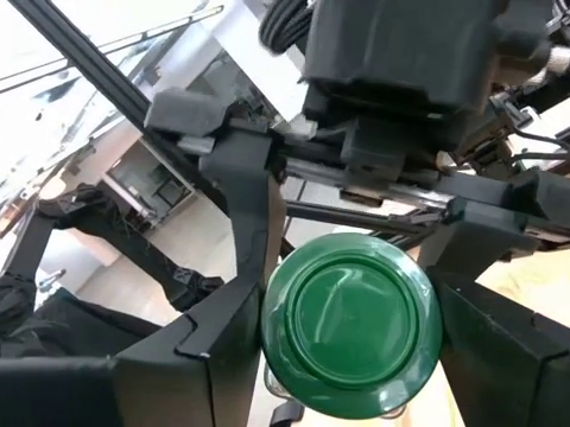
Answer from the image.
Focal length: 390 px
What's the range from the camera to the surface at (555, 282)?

about 383 mm

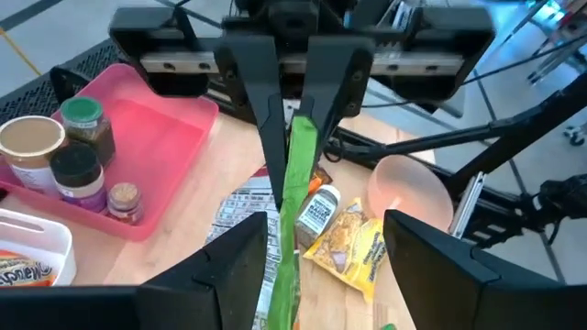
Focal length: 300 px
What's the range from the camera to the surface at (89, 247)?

about 377 mm

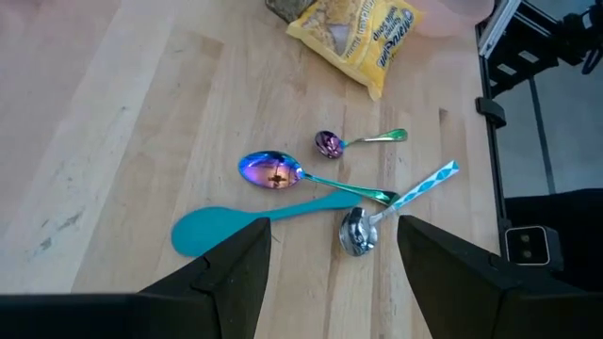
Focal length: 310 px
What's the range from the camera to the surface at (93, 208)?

about 216 mm

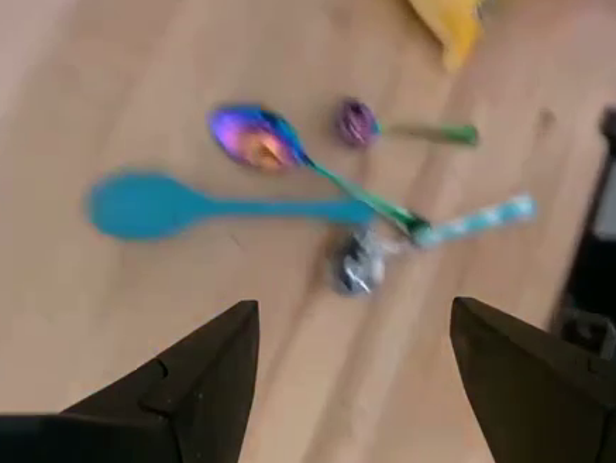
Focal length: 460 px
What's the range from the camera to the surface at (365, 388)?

about 313 mm

